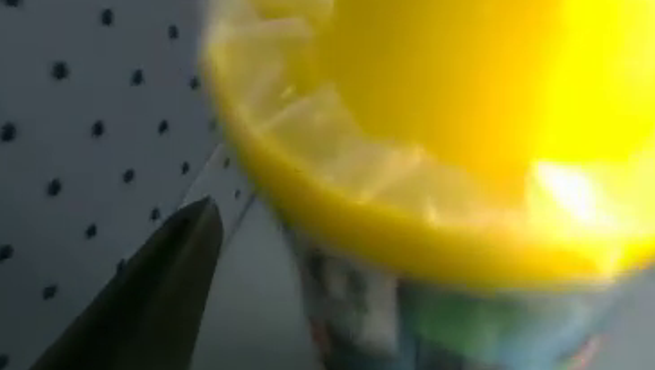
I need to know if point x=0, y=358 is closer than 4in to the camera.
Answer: no
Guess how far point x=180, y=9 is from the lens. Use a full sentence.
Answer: The picture puts point x=180, y=9 at a depth of 9.6in.
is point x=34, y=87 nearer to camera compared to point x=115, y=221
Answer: yes
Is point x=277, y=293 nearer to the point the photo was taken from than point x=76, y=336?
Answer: no
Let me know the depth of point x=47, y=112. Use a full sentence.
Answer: Point x=47, y=112 has a depth from the camera of 7.7in.
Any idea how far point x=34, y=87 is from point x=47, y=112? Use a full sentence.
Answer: Measured point to point, point x=34, y=87 and point x=47, y=112 are 0.3in apart.
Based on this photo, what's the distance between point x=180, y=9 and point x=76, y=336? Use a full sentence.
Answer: As the crow flies, point x=180, y=9 to point x=76, y=336 is 7.0in.
